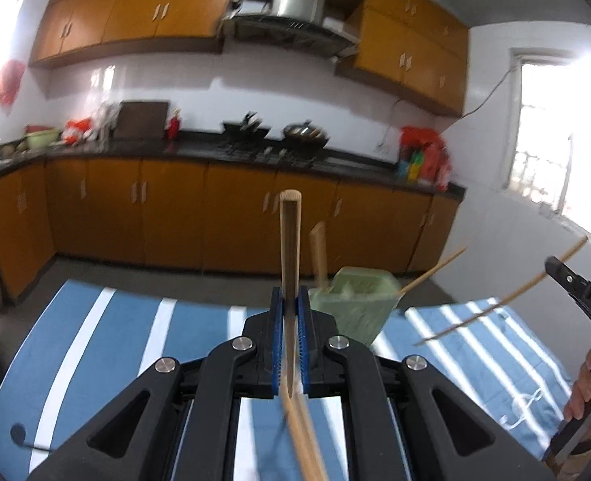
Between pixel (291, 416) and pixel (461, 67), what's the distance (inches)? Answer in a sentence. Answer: The 3D distance between pixel (291, 416) and pixel (461, 67) comes to 101.2 inches.
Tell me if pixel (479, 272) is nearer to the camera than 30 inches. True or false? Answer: False.
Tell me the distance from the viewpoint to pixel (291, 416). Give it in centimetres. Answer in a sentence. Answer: From where the picture was taken, pixel (291, 416) is about 27.4 centimetres away.
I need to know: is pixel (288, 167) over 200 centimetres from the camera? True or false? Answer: False.
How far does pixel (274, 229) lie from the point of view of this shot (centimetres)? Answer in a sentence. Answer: From the lens, pixel (274, 229) is about 150.4 centimetres away.
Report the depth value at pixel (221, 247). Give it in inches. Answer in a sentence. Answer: Relative to the camera, pixel (221, 247) sits at a depth of 58.1 inches.
